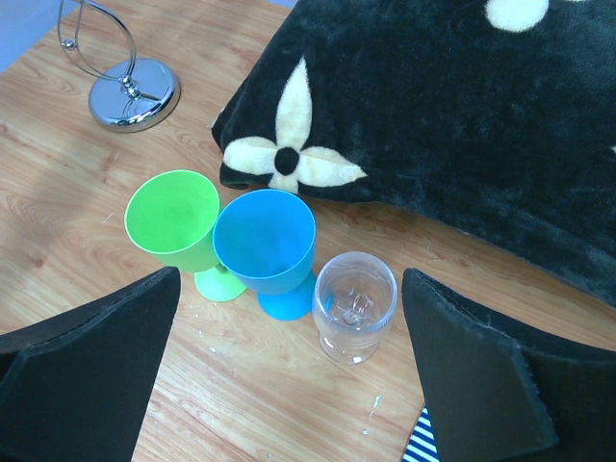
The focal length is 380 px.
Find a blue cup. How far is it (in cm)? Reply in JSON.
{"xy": [264, 236], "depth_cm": 35.9}
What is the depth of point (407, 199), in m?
0.353
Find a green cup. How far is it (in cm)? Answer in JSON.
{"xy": [174, 209], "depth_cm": 37.0}
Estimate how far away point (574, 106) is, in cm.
27.5
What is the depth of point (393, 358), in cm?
41.6
